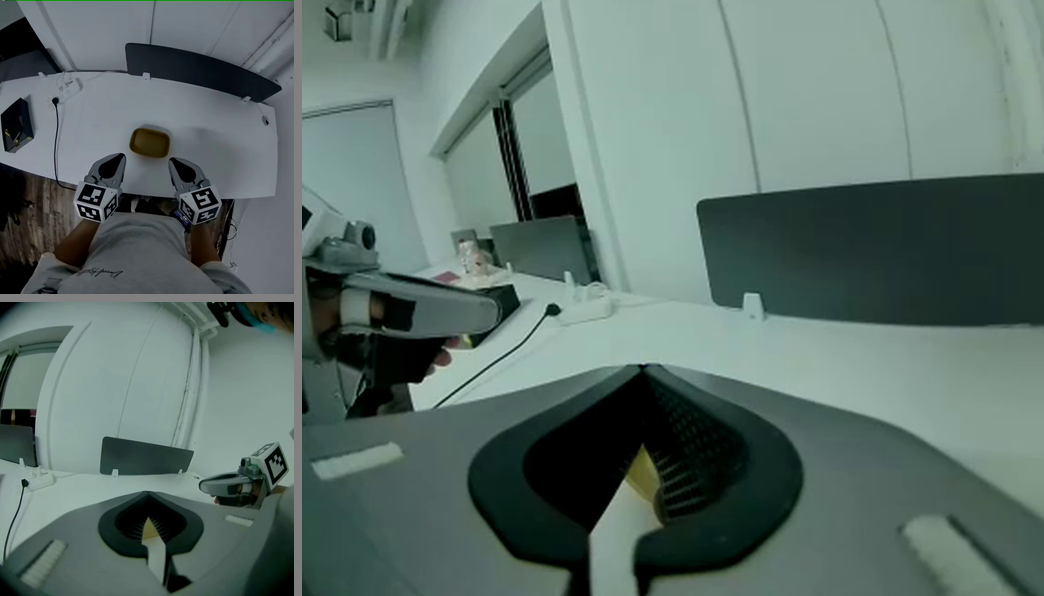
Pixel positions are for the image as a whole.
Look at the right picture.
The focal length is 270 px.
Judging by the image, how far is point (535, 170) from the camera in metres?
1.219

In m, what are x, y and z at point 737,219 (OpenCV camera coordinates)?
(0.122, -0.141, 0.488)

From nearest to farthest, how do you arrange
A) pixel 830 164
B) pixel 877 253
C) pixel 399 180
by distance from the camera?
pixel 877 253
pixel 830 164
pixel 399 180

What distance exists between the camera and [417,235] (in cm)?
184.1

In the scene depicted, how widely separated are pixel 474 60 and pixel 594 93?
3.439ft

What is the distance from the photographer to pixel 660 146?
61.5 cm

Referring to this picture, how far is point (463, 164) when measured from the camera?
1645 mm

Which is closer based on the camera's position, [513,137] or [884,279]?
[884,279]

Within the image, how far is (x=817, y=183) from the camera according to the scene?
19.06 inches

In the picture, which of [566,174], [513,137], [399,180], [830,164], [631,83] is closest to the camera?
[830,164]

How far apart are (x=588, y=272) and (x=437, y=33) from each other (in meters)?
2.319

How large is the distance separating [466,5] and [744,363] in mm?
2092

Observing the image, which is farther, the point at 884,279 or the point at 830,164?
the point at 830,164

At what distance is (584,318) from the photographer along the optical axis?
69.8 centimetres

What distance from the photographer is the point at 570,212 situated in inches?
46.92

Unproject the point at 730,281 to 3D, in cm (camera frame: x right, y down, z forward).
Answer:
(11.8, -3.2, 56.8)

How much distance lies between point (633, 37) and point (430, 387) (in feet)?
3.260

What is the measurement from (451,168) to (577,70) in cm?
215.5

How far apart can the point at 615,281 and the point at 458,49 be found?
1761 millimetres

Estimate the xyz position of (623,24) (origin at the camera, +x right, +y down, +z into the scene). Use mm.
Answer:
(-115, -698, 481)

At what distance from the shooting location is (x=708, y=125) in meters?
0.529

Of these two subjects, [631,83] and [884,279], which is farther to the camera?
[631,83]

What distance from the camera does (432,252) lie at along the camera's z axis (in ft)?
6.457
